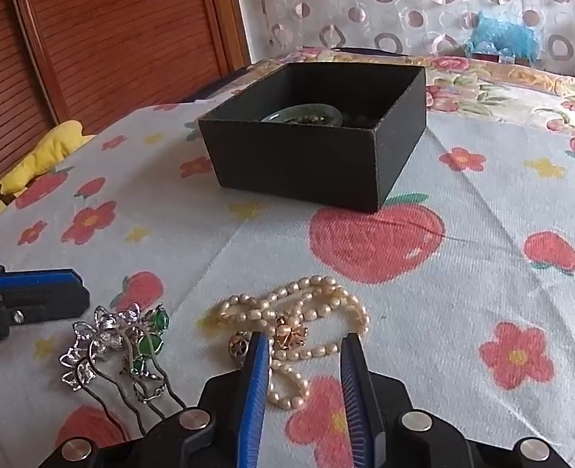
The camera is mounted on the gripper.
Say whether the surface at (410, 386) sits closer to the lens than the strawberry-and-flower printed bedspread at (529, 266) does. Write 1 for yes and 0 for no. 1
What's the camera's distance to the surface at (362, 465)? Around 0.073 meters.
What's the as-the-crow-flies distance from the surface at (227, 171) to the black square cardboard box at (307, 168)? Around 0.069 meters.
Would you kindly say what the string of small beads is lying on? The printed cloth
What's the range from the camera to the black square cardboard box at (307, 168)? Around 0.238 meters.
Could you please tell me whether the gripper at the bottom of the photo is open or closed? Open
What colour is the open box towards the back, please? Black
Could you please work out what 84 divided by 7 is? 12
